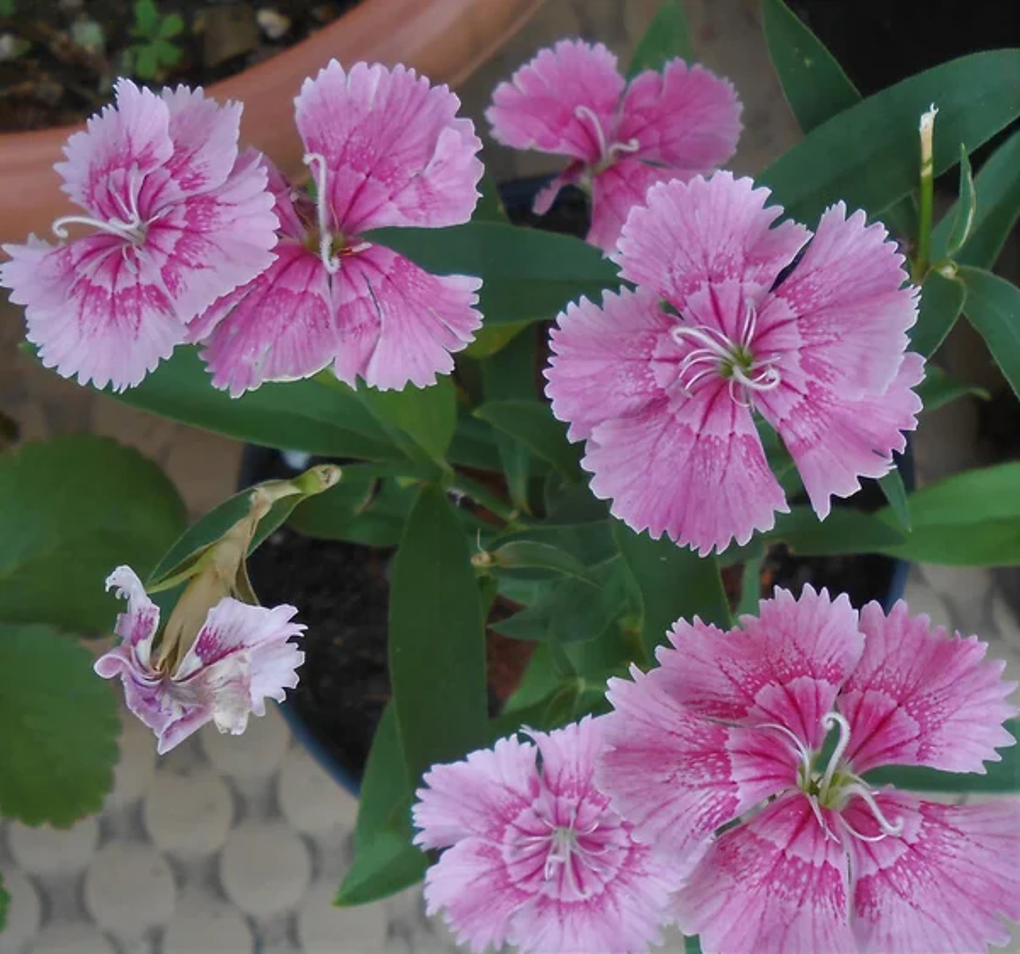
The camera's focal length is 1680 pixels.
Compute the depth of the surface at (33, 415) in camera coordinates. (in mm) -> roughly 298 millimeters
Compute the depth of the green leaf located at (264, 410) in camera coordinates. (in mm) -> roughly 203 millimeters
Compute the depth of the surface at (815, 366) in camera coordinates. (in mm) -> roughly 169 millimeters
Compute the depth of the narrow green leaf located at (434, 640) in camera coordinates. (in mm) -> roughly 194 millimeters
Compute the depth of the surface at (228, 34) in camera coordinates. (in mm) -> roughly 270 millimeters
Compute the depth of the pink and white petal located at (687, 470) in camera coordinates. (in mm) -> roughly 169 millimeters
